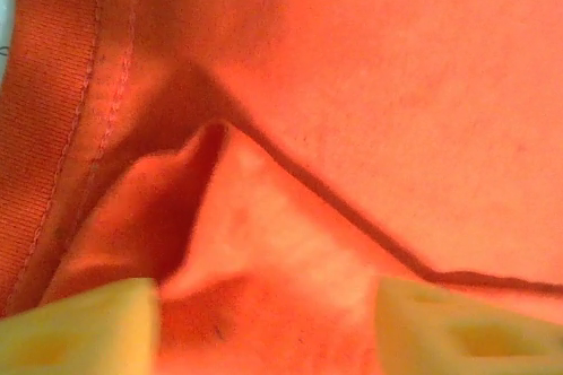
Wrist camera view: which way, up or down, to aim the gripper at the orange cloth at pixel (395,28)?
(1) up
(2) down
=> (1)
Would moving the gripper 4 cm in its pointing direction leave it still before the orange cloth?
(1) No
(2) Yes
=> (2)
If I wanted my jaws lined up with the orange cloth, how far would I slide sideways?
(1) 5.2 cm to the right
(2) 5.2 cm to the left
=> (1)
